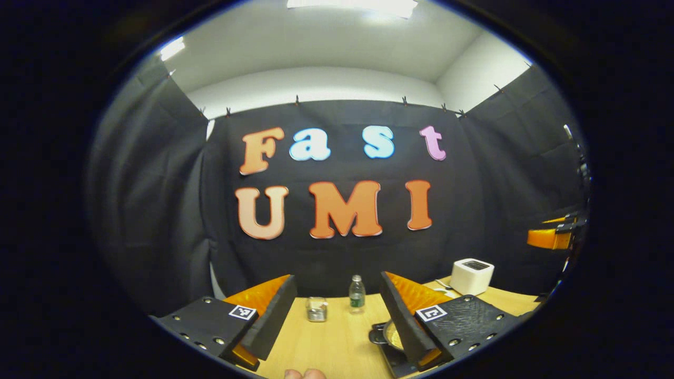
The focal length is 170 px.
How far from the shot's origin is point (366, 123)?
95.9cm

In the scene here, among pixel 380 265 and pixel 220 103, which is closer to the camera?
pixel 380 265

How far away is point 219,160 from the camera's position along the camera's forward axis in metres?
0.860

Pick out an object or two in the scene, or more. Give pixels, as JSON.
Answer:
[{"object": "pot", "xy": [389, 332]}]

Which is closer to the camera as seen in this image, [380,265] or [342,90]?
[380,265]

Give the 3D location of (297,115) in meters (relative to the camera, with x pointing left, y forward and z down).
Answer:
(0.252, 0.956, -0.562)

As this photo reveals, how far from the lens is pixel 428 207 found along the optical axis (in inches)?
34.43

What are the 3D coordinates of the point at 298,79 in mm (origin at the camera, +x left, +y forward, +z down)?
(382, 1274, -1266)

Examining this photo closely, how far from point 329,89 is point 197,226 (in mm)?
1594

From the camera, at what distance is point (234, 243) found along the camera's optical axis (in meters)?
0.807

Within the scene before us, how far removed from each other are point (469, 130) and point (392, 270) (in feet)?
4.297

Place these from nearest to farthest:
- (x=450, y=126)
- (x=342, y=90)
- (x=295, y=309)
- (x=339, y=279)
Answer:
(x=295, y=309)
(x=339, y=279)
(x=450, y=126)
(x=342, y=90)

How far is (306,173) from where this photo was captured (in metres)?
0.886

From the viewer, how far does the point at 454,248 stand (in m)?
0.830

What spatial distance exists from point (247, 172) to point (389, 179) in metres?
0.805

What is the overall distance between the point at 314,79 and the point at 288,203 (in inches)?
55.11

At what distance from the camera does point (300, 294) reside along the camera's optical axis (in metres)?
0.786

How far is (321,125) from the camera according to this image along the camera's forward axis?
0.948 metres
